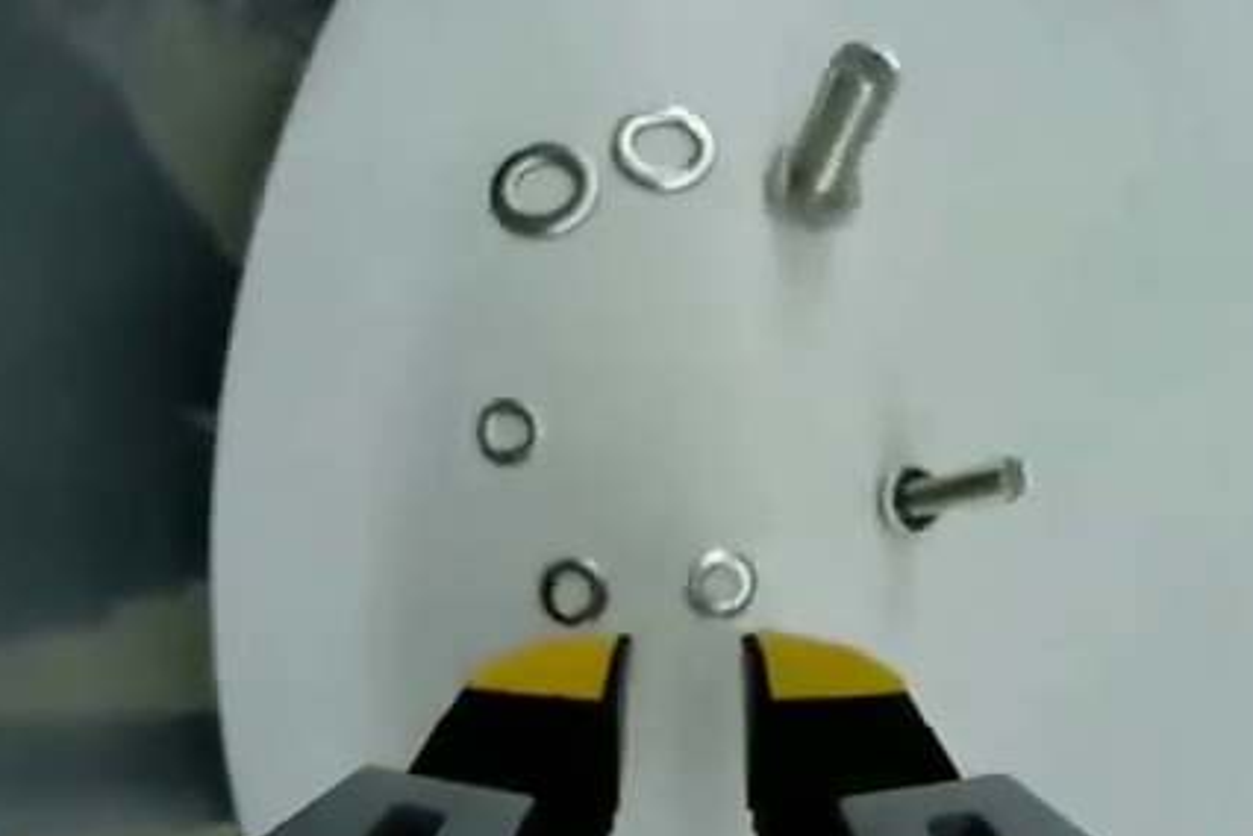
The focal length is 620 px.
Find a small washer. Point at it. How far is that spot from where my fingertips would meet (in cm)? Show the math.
Where the fingertips would meet: pixel (681, 646), depth ≈ 12.5 cm
Small washer: pixel (630, 160), depth ≈ 20.3 cm
Ahead = object depth - fingertip depth = 20.3 - 12.5 = 7.8 cm
Right of the fingertips ≈ -1.5 cm
Down from the fingertips ≈ -13.0 cm
Total distance = √(ahead² + right² + down²) = √(7.8² + (-1.5)² + (-13.0)²) = 15.2 cm
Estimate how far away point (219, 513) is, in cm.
16.2
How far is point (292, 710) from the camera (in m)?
0.146
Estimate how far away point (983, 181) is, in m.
0.209
